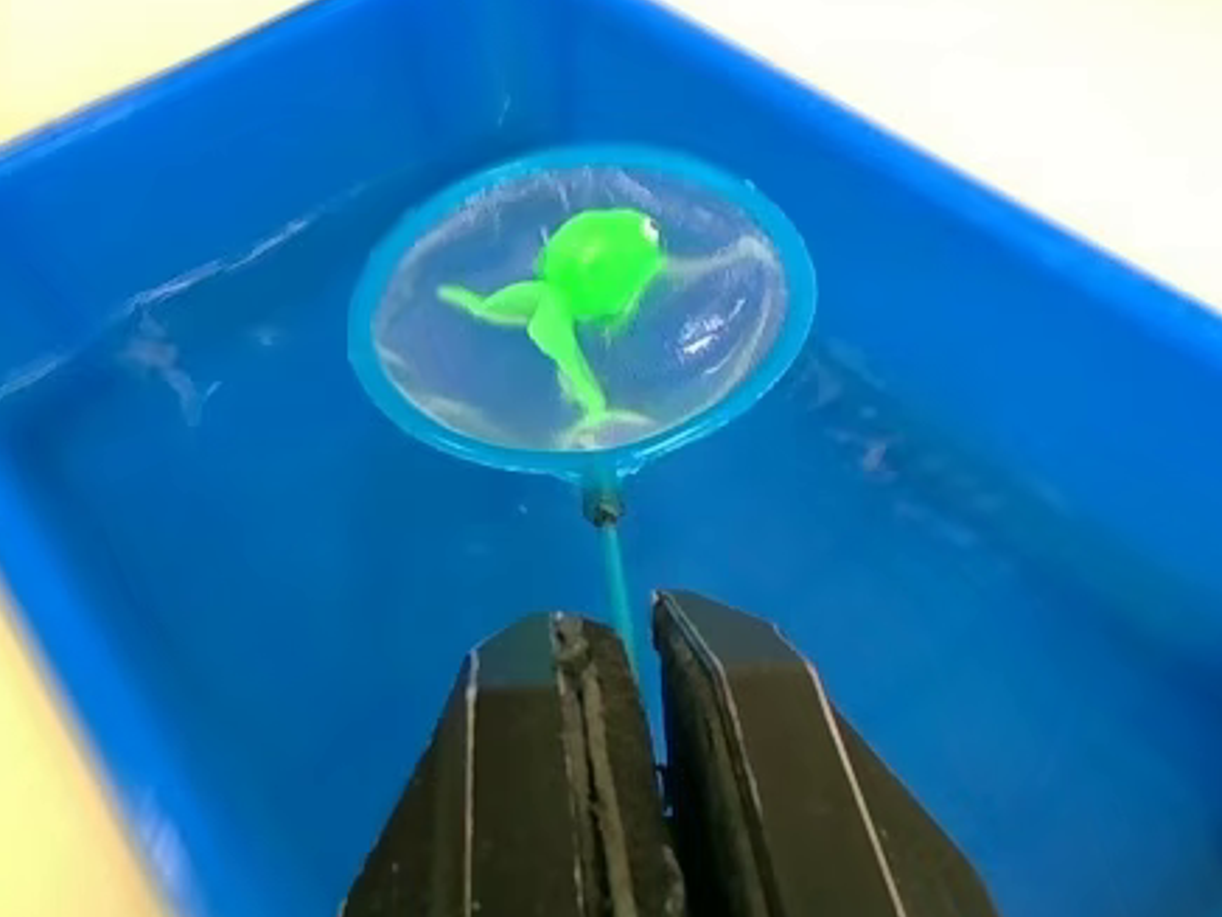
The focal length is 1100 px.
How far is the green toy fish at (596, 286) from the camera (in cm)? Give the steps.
Physical size ≈ 2.8 cm
Opposite edges: (538, 346), (654, 228)
Size in the image = √((654 - 538)² + (346 - 228)²) = 165 px
Distance from the camera = focal length · physical size / size in the image = 1100 · 2.8 / 165 = 18.7 cm
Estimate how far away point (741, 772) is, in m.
0.07
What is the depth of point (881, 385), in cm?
24.0
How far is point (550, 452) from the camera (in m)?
0.17
